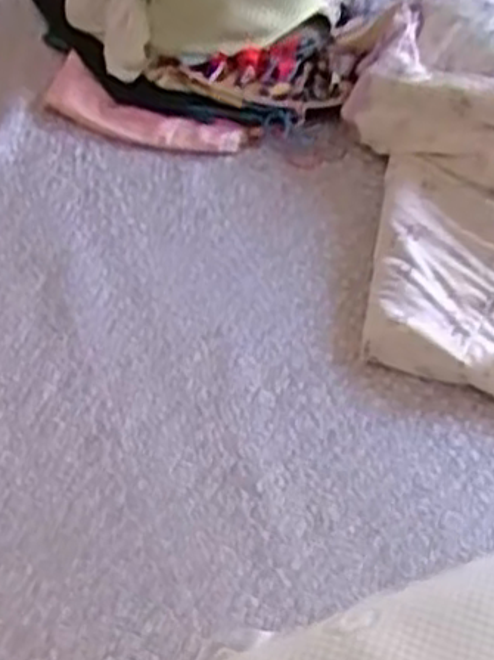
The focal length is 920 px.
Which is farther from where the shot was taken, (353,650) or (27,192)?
(27,192)

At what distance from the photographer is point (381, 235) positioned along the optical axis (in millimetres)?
1383

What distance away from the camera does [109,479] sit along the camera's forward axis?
1.124 m

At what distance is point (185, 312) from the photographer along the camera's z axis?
1.308 meters

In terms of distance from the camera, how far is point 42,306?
1.313 m

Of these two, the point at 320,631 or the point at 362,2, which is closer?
the point at 320,631

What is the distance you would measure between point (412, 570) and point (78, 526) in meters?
0.400

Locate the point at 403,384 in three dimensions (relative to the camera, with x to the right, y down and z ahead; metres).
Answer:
(0.207, 0.074, 1.220)

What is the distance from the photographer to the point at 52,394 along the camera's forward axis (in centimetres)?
121.6

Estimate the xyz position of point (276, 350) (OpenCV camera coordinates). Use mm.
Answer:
(40, 30, 1262)

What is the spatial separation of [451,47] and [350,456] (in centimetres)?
76.5

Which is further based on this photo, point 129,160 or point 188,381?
point 129,160

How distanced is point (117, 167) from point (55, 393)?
0.439 metres

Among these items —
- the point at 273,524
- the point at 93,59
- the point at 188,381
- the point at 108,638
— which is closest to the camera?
the point at 108,638

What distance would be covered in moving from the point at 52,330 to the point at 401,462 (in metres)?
0.510

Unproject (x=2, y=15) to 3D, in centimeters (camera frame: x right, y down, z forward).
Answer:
(-44.9, -56.5, 180.9)

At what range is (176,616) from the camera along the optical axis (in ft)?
3.274

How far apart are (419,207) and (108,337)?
1.581 ft

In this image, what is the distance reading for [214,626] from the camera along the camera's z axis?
0.991 metres

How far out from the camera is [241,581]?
1.033 m

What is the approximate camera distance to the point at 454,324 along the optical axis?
4.066 feet

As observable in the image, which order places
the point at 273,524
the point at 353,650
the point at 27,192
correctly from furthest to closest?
the point at 27,192 > the point at 273,524 > the point at 353,650

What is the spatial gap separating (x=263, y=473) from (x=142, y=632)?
25.4 cm
